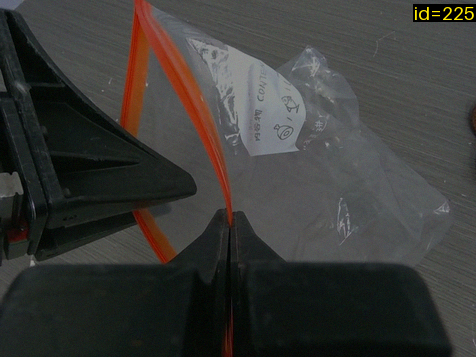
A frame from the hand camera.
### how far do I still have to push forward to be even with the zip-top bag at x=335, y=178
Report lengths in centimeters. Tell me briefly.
Close to 11.8 centimeters.

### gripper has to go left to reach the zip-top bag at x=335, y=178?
no

